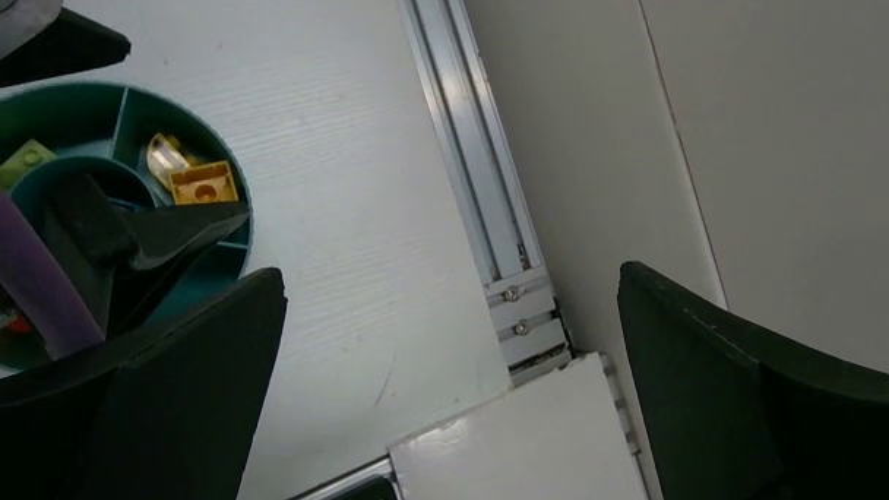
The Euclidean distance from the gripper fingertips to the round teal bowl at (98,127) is 29.1 cm.
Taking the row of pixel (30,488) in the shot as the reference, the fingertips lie above it.
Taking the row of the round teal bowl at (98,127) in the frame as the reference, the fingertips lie below it.
